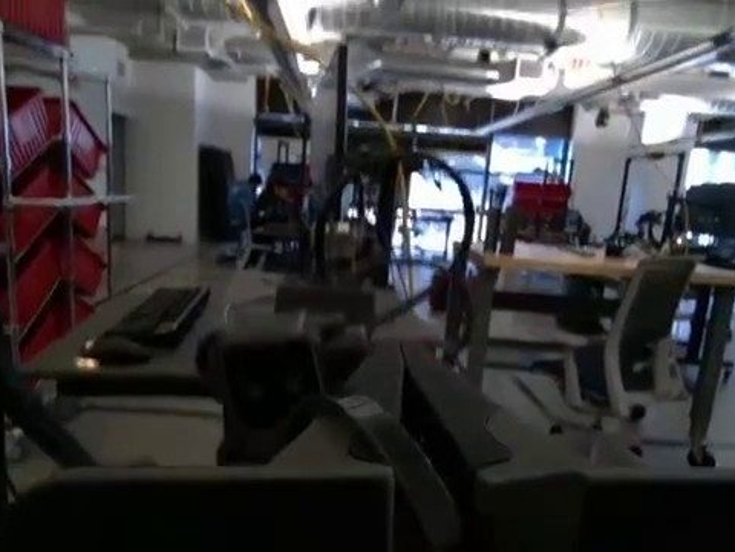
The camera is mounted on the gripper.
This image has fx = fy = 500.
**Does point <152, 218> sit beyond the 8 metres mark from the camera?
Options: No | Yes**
No

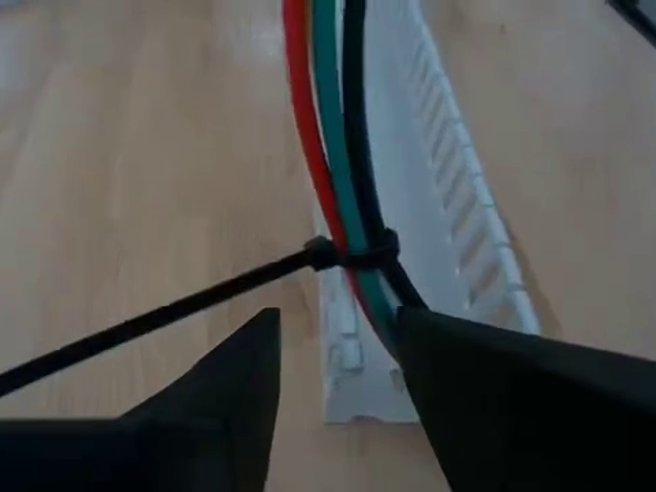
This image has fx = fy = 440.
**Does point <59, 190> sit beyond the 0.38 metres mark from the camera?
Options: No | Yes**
No

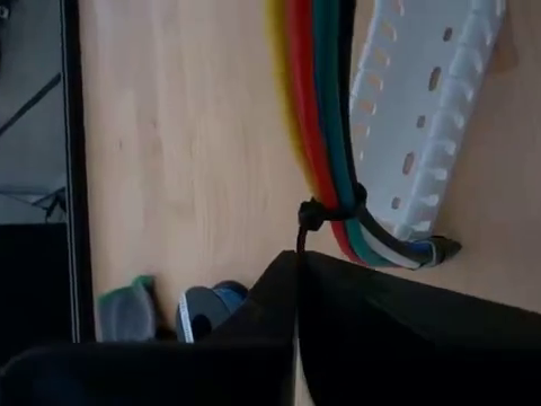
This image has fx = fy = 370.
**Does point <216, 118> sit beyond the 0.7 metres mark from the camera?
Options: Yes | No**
No

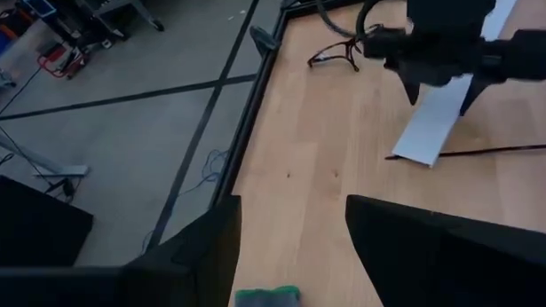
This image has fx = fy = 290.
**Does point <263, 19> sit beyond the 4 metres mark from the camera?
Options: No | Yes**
No

